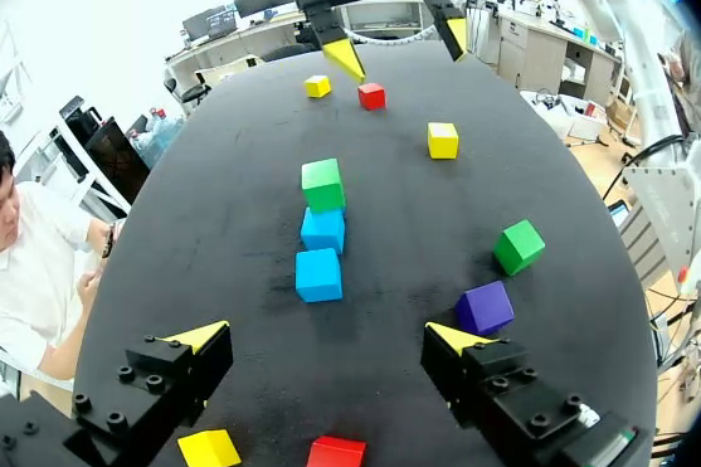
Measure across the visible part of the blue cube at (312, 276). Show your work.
Physical size ≈ 3.2 cm
Endpoints: (296, 278), (340, 273)
Size in the image = √((340 − 296)² + (278 − 273)²) = 44 px
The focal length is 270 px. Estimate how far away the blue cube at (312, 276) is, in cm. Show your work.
Distance from the camera = focal length × physical size / size in the image = 270 × 3.2 / 44 = 19.6 cm
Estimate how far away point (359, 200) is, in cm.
26.1
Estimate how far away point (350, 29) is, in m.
1.996
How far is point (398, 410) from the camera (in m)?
0.144
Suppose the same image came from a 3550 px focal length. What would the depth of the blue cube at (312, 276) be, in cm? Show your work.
Distance from the camera = focal length × physical size / size in the image = 3550 × 3.2 / 44 = 258.2 cm
